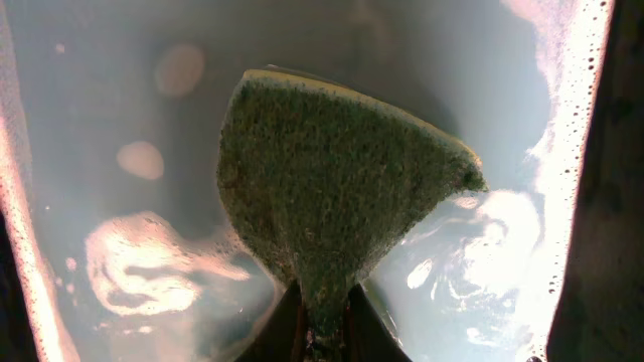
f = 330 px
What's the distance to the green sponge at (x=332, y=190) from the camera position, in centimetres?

7.6

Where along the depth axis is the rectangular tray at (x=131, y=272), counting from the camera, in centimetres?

10.4

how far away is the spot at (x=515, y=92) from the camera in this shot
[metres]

0.097

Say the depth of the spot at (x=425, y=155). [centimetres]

7.6

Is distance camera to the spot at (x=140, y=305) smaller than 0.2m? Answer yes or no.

yes

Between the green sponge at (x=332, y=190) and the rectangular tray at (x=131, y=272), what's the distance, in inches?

3.0

